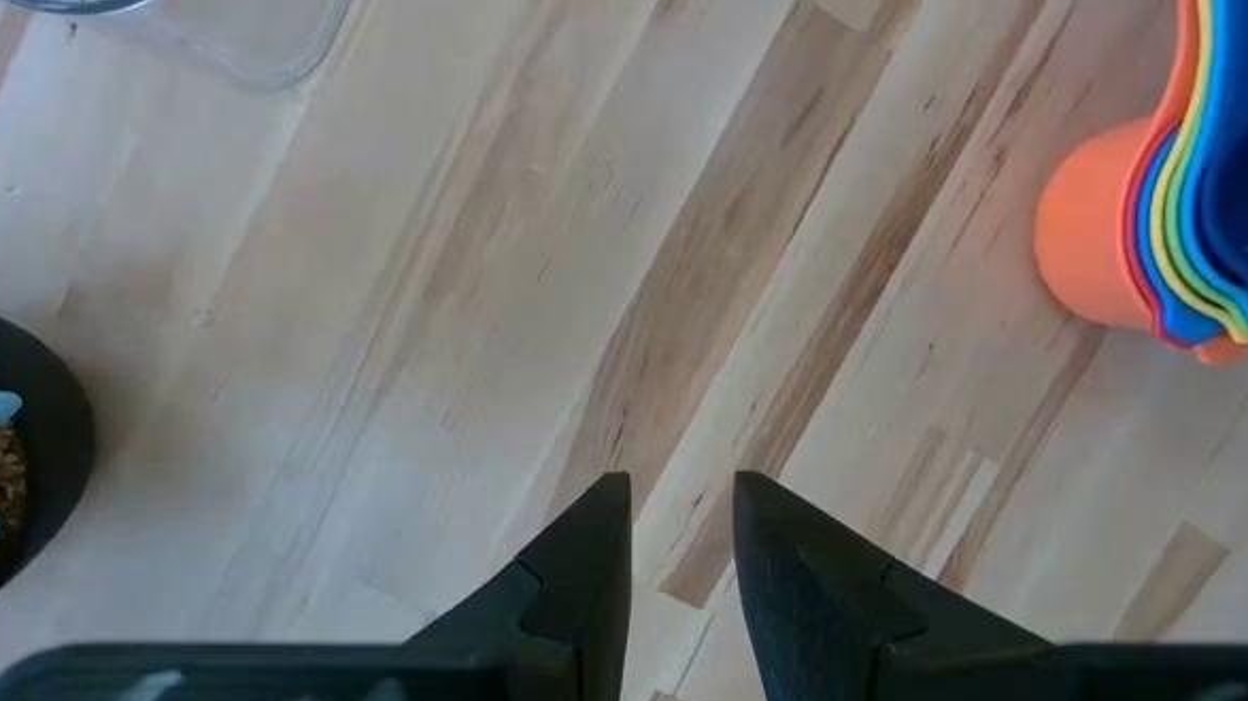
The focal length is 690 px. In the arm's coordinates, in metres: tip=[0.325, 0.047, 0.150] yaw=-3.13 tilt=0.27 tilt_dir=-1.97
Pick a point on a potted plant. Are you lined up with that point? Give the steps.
Potted plant: at (15, 402)
Going straight down, the gripper lands at: (611, 392)
Gap right in the image ≈ -0.159 m
Gap up in the image ≈ 0.010 m
Image right, in the arm's axes = (cos(yaw), sin(yaw)) = (cos(-3.13), sin(-3.13)) = (-1.000, -0.012)
Image up, in the arm's axes = (-sin(yaw), cos(yaw)) = (0.012, -1.000)
Move = gap right × image right + gap up × image up = -0.159 × (-1.000, -0.012) + 0.010 × (0.012, -1.000) = (0.159, -0.008) m
Target = tip + move = (0.325, 0.047) + (0.159, -0.008) = (0.484, 0.039) m
Distance to move = √(0.159² + (-0.008)²) = 0.159 m
Lined up (within 0.02 m)? 0.159 ≥ 0.02, so no
